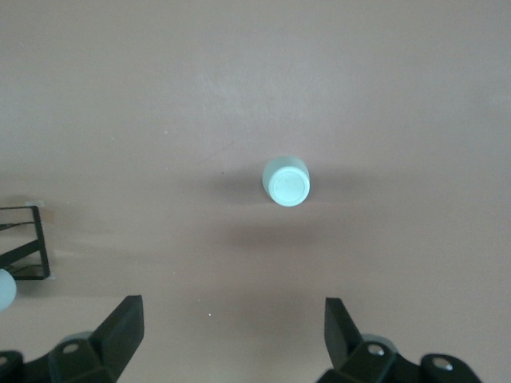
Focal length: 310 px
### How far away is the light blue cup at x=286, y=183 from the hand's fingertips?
276 mm

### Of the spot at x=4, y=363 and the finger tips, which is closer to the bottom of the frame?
the spot at x=4, y=363

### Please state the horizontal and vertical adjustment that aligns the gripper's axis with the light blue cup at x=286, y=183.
53 mm right and 42 mm up

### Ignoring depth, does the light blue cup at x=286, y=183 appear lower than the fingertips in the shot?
no

